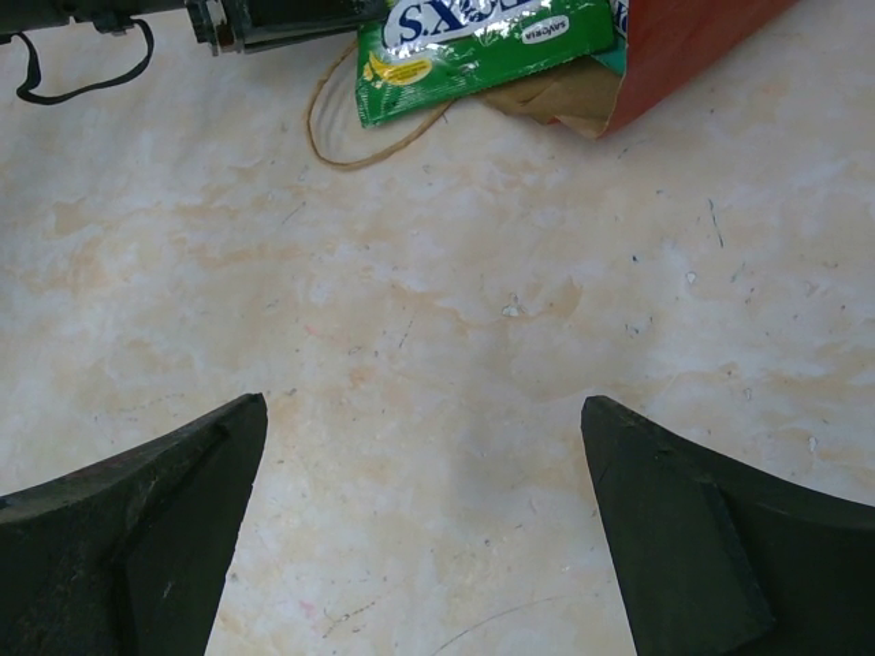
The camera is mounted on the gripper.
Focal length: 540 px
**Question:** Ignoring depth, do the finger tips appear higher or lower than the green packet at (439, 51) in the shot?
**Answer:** lower

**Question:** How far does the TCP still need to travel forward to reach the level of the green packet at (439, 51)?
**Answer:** roughly 21.2 centimetres

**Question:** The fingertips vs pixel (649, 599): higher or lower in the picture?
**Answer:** higher

